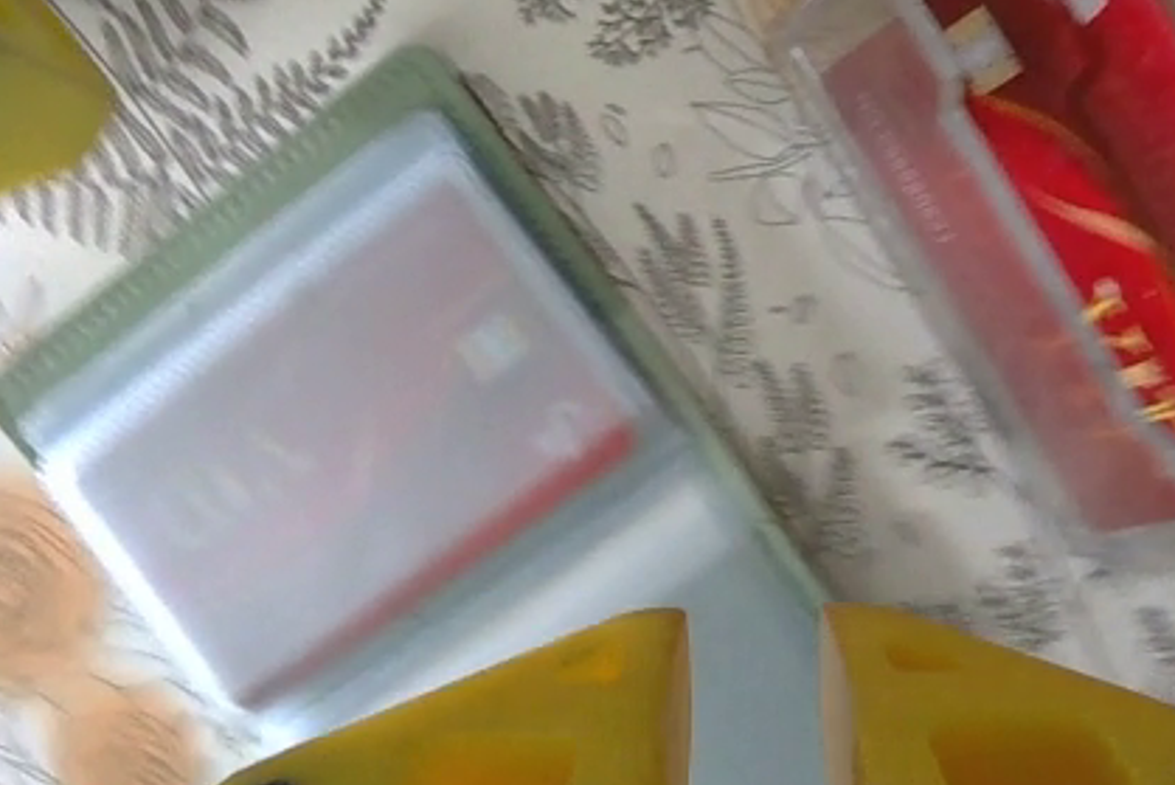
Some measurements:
Pushing the boxed card at pixel [1156, 271] from its right side in the image, would it travel toward the middle or the edge of the photo?
A: the middle
B: the edge
Answer: A: the middle
Should I advise someone starting from the sleeved card at pixel [355, 412] to search to the left in the image for the boxed card at pixel [1156, 271]?
A: yes
B: no
Answer: B: no
After turning the picture upside down, would the boxed card at pixel [1156, 271] end up nearer the bottom edge than the sleeved card at pixel [355, 412]?
A: no
B: yes
Answer: B: yes
Trimming the image from the bottom edge upward, which of the sleeved card at pixel [355, 412] or the boxed card at pixel [1156, 271] stays visible longer?
A: the boxed card
B: the sleeved card
Answer: A: the boxed card
If this photo were flipped vertically, which side would the sleeved card at pixel [355, 412] be on, right or left?
A: right
B: left
Answer: B: left
